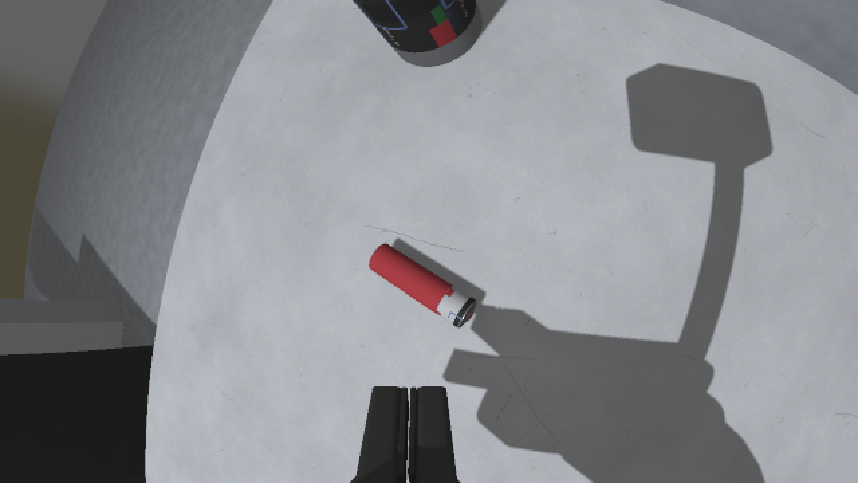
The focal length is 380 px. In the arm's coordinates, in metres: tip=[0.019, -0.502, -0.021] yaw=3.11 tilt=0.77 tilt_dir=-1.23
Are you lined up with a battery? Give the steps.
Battery: pixel (422, 285)
Spot straight below the gripper: (456, 362)
Gap right in the image ~ -0.010 m
Gap up in the image ~ 0.036 m
Image right, in the arm's axes = (cos(yaw), sin(yaw)) = (cos(3.11), sin(3.11)) = (-1.000, 0.032)
Image up, in the arm's axes = (-sin(yaw), cos(yaw)) = (-0.032, -1.000)
Move = gap right * image right + gap up * image up = -0.010 * (-1.000, 0.032) + 0.036 * (-0.032, -1.000) = (0.009, -0.036) m
Target = tip + move = (0.019, -0.502) + (0.009, -0.036) = (0.028, -0.538) m
Distance to move = sqrt(0.009**2 + (-0.036)**2) = 0.037 m
Lined up (within 0.02 m)? 0.037 >= 0.02, so no
